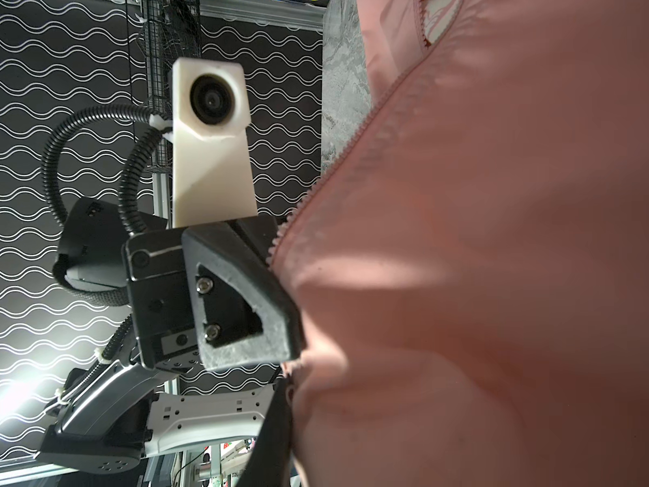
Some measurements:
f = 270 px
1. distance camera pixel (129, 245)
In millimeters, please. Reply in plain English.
In camera coordinates, pixel (129, 245) has a depth of 116 millimetres.
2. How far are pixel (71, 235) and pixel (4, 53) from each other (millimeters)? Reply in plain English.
Going straight from pixel (71, 235) to pixel (4, 53) covers 718 millimetres.
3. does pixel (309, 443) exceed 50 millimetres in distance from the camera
Yes.
